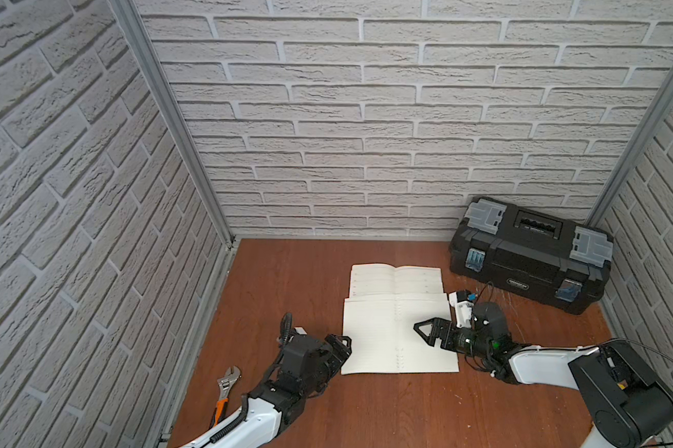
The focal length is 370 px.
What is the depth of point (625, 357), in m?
0.519
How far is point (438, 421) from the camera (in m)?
0.861
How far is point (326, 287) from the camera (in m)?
1.099
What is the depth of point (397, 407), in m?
0.887
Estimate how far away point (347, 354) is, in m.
0.782
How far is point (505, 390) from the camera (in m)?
0.912
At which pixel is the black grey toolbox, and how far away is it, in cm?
(555, 263), 95.7 cm
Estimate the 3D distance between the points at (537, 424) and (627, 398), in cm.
42.2
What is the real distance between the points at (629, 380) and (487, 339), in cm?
25.8
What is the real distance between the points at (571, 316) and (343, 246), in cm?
71.3
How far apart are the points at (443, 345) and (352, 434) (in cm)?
29.6
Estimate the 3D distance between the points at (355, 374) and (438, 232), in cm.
56.0
